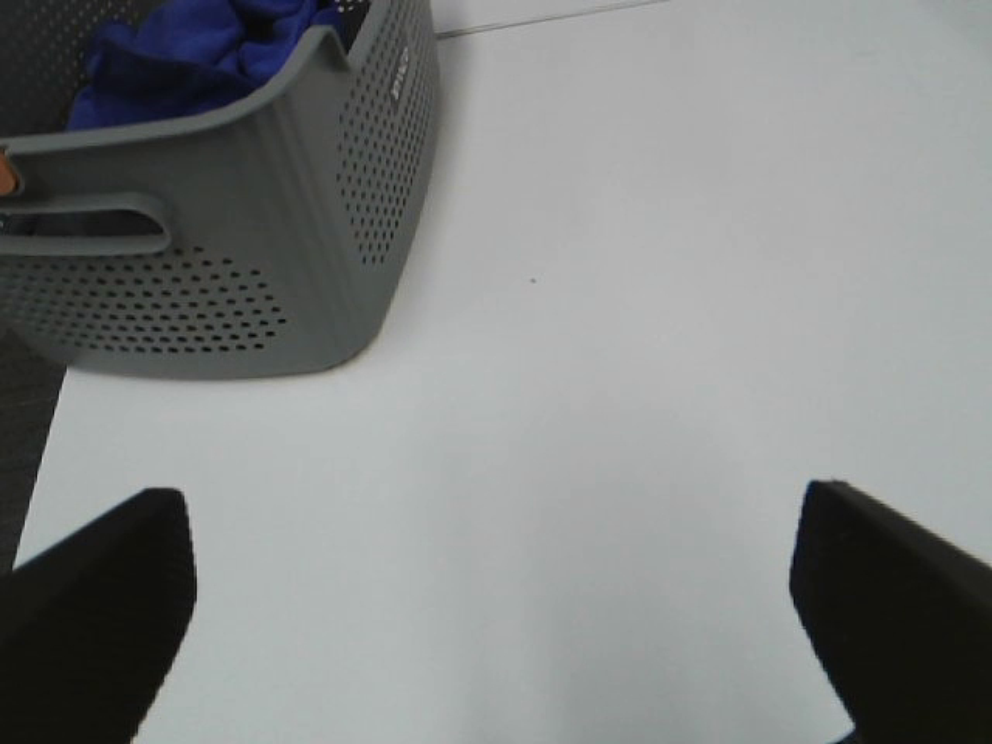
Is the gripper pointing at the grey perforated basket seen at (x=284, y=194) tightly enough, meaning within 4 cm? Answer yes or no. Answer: no
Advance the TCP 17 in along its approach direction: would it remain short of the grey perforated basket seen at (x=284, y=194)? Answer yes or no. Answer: no
